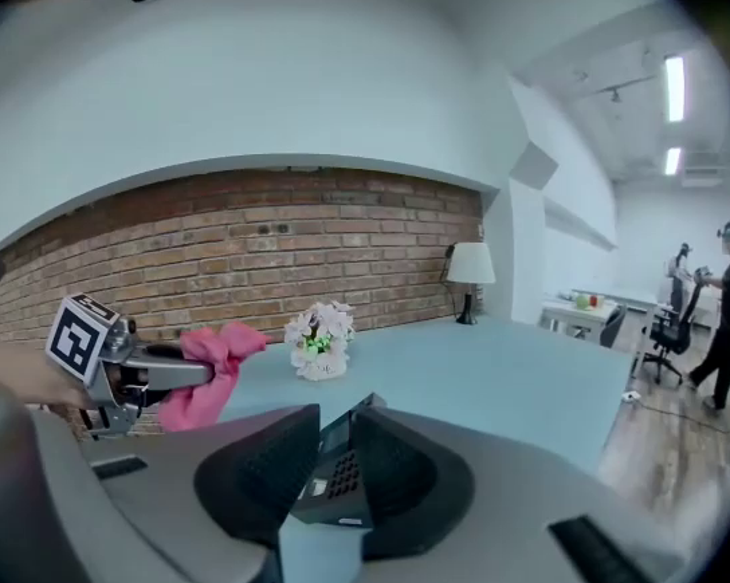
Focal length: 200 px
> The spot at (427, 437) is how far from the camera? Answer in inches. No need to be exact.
About 3 in.
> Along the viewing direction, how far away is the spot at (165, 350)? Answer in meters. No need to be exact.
About 0.18 m.
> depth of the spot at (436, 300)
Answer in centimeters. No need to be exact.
About 97 cm.
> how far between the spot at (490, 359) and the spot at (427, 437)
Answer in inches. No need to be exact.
About 24 in.
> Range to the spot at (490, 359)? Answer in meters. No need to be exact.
About 0.54 m.
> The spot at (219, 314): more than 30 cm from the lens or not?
Yes.
